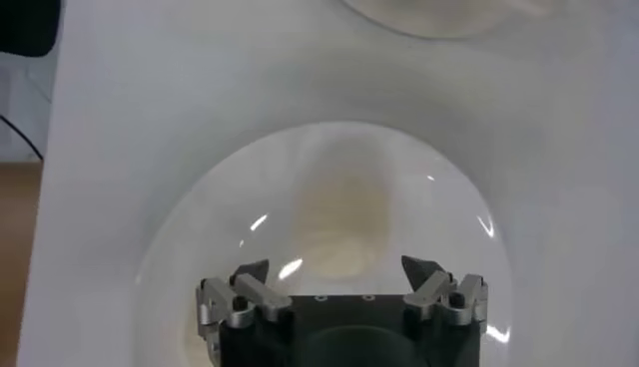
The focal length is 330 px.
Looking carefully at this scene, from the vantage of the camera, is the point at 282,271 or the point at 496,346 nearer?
the point at 282,271

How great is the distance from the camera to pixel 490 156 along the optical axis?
322 millimetres

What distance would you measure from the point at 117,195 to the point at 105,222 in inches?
0.85

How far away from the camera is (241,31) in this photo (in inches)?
10.43

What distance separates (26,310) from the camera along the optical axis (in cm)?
23.5

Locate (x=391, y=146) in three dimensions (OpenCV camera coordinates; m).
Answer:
(0.056, -0.034, 0.272)

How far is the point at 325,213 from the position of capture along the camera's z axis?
27.6 centimetres

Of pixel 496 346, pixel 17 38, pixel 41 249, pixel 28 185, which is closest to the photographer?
pixel 41 249

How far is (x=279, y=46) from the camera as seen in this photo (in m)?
0.272

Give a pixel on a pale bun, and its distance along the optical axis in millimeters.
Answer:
(338,214), 279 millimeters

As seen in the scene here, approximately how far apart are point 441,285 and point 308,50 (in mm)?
211

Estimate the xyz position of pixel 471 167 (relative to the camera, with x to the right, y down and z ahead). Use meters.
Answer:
(0.143, -0.020, 0.317)

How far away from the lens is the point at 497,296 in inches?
11.91

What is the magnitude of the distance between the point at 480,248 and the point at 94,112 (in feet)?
1.092

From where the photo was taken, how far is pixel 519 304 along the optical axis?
13.10 inches

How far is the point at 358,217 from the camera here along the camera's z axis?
11.16 inches

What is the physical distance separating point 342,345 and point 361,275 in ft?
0.530

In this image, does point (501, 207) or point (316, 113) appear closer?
point (316, 113)
